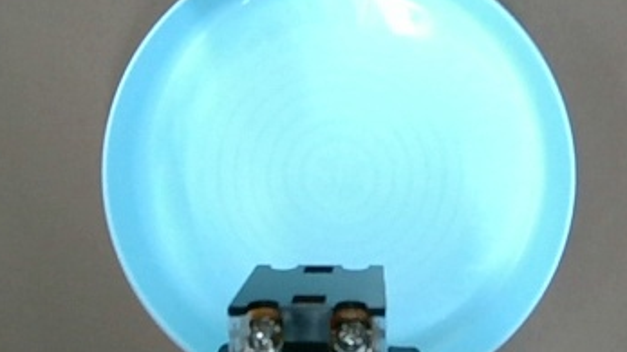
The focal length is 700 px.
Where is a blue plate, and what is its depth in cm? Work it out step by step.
Location: (333, 103)
Edges: (107, 134), (572, 183)
Apparent size = √((572 − 107)² + (183 − 134)²) = 468 px
True size ≈ 18.4 cm
Distance from the camera = focal length × true size / apparent size = 700 × 18.4 / 468 = 27.5 cm
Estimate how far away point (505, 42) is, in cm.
27.3
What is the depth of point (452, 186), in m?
0.289
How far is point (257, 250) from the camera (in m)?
0.294
